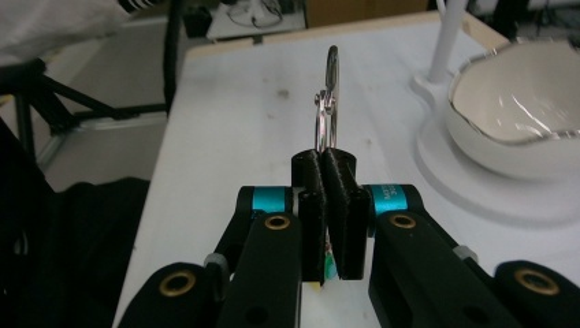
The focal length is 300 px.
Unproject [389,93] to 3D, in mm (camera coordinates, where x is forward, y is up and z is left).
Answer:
(421, 99, -141)

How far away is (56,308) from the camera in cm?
37.2

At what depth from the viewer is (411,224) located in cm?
6.9

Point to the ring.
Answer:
(331, 75)

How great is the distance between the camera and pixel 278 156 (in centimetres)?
35.2

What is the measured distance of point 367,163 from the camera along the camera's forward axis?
33.0cm

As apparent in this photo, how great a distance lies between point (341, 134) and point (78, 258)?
16.26 inches

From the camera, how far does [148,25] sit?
299.1cm

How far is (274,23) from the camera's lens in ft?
7.15

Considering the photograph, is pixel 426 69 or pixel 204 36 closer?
pixel 426 69

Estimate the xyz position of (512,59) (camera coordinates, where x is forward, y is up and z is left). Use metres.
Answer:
(0.287, 0.102, -0.217)

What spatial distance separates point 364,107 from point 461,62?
195mm

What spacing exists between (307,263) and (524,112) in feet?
1.06

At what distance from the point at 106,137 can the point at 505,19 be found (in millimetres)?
2208

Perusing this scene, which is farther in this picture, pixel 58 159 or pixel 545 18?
pixel 58 159

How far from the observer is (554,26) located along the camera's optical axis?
4.588 feet

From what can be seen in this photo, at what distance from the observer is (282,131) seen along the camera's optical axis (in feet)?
1.26

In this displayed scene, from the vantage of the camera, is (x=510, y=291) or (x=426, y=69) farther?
(x=426, y=69)
